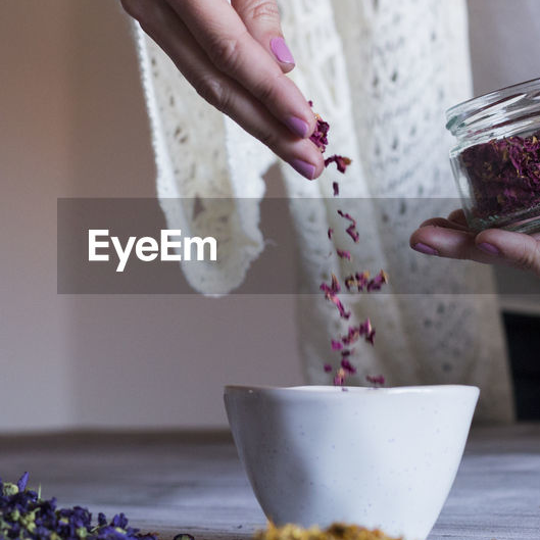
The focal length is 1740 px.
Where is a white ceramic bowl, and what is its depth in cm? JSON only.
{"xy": [352, 452], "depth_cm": 73.3}
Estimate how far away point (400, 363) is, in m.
1.42
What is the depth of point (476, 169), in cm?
93.1
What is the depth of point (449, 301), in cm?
138.9
